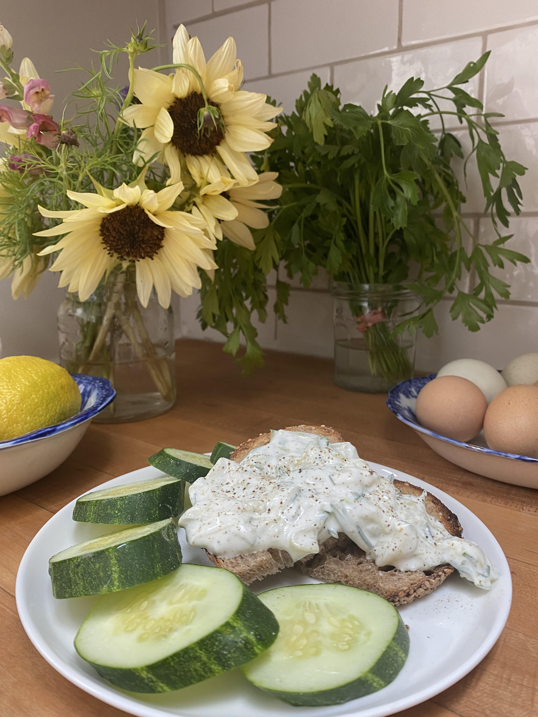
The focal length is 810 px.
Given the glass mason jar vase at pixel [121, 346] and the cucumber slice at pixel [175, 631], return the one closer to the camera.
cucumber slice

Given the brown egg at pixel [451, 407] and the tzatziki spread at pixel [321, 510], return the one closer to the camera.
tzatziki spread

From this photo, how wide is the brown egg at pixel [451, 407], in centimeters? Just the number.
4.7

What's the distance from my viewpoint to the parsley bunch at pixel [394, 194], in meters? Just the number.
0.639

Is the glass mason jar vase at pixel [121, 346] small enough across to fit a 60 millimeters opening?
No

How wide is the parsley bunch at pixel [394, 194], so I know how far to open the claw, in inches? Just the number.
8.8

